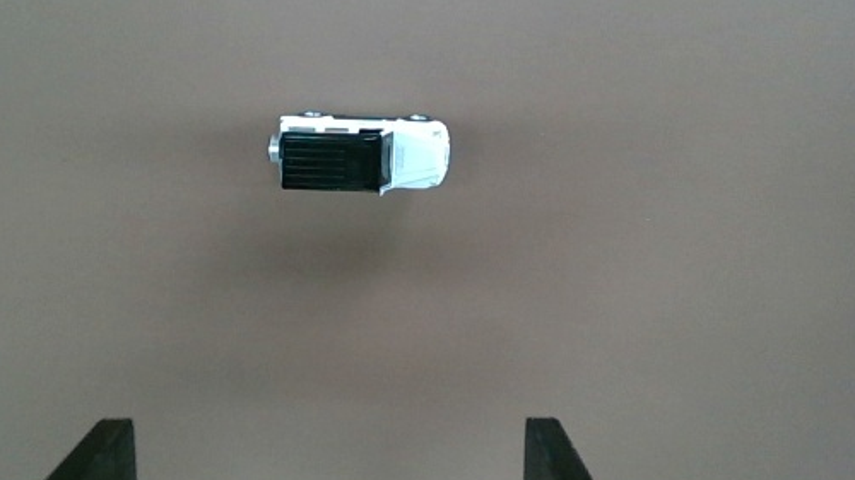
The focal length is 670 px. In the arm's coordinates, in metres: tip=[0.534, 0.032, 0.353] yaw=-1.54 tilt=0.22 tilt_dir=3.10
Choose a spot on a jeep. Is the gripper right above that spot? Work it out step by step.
Jeep: pixel (361, 158)
Going straight down, the gripper lands at: (364, 138)
Error right in the picture ≈ -0.002 m
Error up in the picture ≈ -0.014 m
Picture right, in the arm's axes = (cos(yaw), sin(yaw)) = (cos(-1.54), sin(-1.54)) = (0.031, -1.000)
Picture up, in the arm's axes = (-sin(yaw), cos(yaw)) = (1.000, 0.031)
Move = error right × picture right + error up × picture up = -0.002 × (0.031, -1.000) + (-0.014) × (1.000, 0.031) = (-0.014, 0.002) m
New position = tip + move = (0.534, 0.032) + (-0.014, 0.002) = (0.520, 0.034) m
Distance to move = √((-0.014)² + 0.002²) = 0.014 m
Lined up (within 0.02 m)? 0.014 < 0.02, so yes
